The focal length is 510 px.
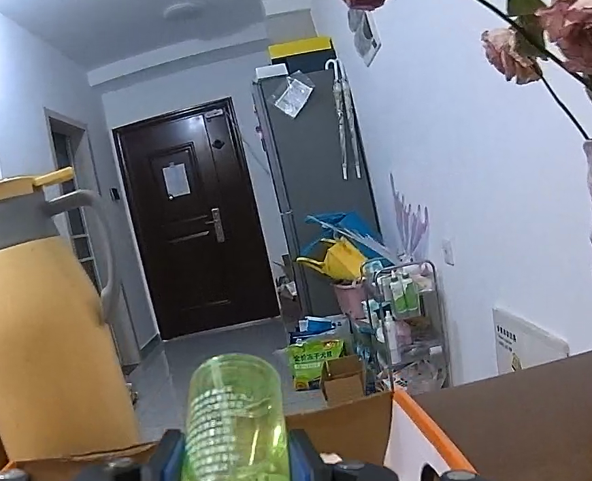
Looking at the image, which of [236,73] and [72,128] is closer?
[72,128]

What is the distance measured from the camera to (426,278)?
1954 mm

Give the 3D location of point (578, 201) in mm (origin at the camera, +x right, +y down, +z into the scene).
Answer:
(565, -97, 901)

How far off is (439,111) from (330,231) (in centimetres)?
131.3

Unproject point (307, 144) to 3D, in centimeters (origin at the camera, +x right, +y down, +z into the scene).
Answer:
(7.8, -57.7, 301.3)

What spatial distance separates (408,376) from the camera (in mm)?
2020

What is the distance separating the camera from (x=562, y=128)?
0.903 metres

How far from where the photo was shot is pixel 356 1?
13.10 inches

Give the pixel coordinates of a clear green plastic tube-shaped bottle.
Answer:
(237, 471)

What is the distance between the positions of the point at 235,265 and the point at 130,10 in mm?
2475

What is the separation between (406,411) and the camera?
1.131 feet

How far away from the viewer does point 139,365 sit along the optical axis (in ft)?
13.313

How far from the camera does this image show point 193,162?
15.407 ft

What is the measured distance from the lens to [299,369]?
268.3cm

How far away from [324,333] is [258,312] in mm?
1950

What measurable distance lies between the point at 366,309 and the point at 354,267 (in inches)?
10.41

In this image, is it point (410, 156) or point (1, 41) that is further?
point (1, 41)

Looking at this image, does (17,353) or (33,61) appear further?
(33,61)
